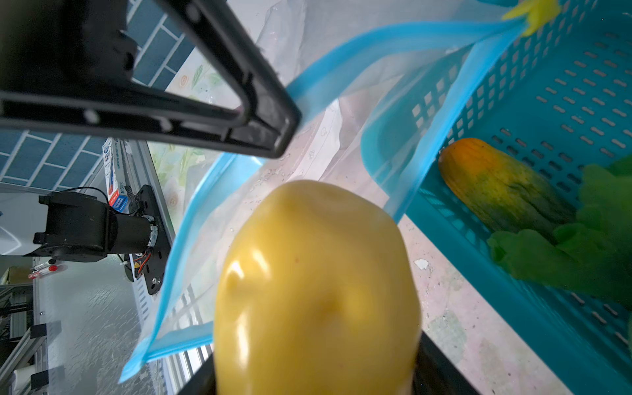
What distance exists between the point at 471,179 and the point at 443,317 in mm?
119

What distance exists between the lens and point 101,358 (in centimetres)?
43.4

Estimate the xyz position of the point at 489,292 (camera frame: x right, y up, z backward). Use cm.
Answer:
(9.3, -4.4, -12.4)

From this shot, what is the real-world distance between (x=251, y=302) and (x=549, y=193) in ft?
0.656

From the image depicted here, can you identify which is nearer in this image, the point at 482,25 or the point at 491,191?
the point at 482,25

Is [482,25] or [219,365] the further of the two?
[482,25]

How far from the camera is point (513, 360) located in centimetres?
18.0

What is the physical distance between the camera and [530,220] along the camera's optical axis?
0.498 ft

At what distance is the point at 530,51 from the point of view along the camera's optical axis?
17.5cm

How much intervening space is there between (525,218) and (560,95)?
12.3cm

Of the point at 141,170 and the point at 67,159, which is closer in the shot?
the point at 141,170

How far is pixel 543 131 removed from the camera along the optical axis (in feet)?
0.633

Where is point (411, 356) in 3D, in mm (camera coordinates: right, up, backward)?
(28, -44, -70)

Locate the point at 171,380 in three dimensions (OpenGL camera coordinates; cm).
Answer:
(-23.1, -25.0, -34.2)

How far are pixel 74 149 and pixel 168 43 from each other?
12.77 inches

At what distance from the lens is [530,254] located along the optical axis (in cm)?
14.0

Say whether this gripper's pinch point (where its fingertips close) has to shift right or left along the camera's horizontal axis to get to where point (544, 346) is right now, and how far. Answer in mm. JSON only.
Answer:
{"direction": "right", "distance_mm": 113}

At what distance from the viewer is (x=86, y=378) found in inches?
17.54

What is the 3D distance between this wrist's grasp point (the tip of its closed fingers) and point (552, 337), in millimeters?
117

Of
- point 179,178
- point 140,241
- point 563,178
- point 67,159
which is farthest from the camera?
point 67,159

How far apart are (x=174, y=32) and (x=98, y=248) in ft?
1.394

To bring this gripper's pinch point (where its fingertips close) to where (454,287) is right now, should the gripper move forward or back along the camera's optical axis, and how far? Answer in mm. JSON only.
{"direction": "forward", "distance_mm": 111}

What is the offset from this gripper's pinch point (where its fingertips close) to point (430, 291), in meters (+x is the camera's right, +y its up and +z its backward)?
(0.105, -0.025, -0.119)

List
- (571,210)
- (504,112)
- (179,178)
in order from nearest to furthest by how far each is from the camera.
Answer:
1. (571,210)
2. (504,112)
3. (179,178)

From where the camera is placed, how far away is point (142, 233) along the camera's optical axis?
15.13 inches

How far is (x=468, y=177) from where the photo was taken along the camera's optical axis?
175 millimetres

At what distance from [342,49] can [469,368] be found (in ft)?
0.808
